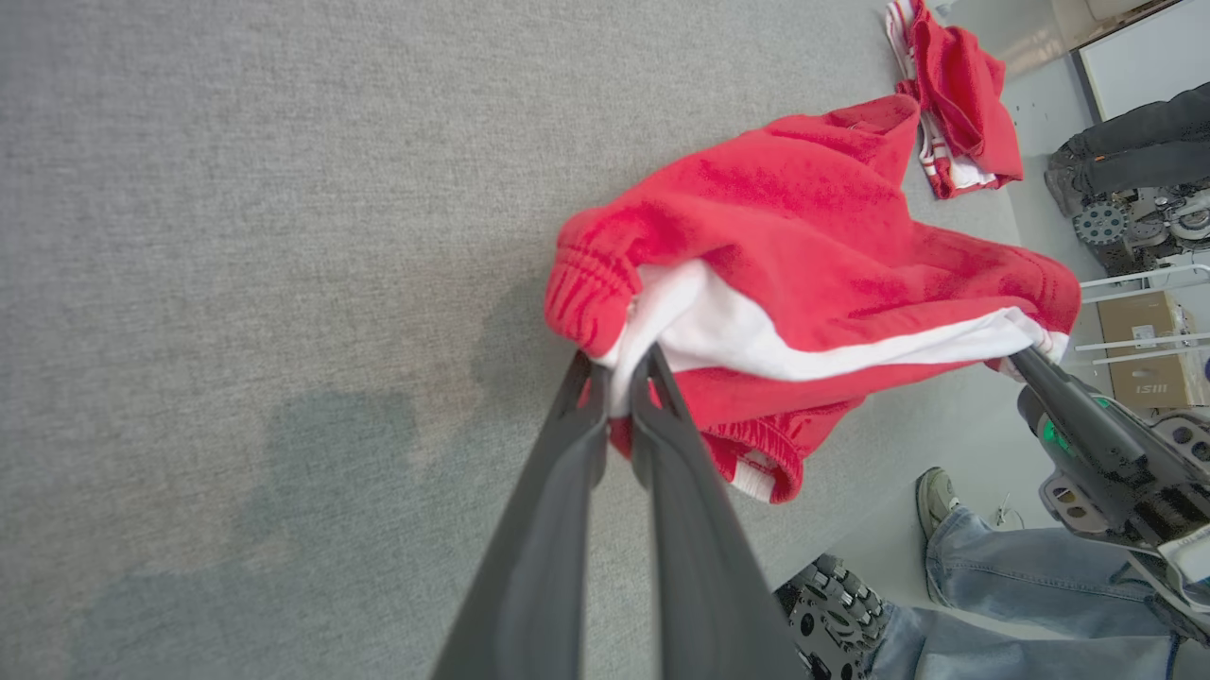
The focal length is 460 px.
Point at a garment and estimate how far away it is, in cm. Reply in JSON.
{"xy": [951, 72], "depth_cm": 38.8}
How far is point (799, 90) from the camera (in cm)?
31.0
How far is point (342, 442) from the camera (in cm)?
14.7
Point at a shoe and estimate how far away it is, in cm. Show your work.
Location: (1061, 178)
Edge pixels: (1059, 168), (1074, 216)
Size in pixels = √((1074 - 1059)² + (216 - 168)²) = 50 px
Real size ≈ 21.6 cm
Distance = focal length · real size / size in pixels = 460 · 21.6 / 50 = 198.7 cm
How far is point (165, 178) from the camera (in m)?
0.131
